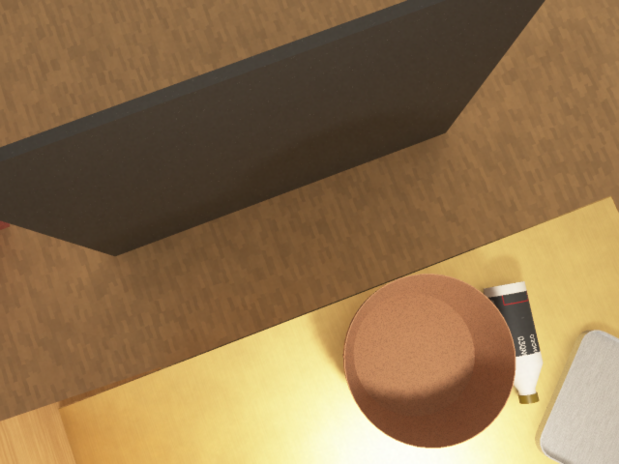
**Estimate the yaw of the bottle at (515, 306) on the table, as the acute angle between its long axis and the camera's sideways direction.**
80 degrees

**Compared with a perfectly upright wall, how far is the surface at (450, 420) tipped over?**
14 degrees

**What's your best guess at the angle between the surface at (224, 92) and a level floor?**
90 degrees

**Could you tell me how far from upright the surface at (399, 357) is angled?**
90 degrees

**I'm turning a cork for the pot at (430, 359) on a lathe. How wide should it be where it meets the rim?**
9.5 inches

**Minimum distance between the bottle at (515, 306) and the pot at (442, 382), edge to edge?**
0.6 inches

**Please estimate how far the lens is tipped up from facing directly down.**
8 degrees

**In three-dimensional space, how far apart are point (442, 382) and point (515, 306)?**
6.8 inches

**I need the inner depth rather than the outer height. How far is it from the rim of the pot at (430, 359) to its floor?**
5.3 inches

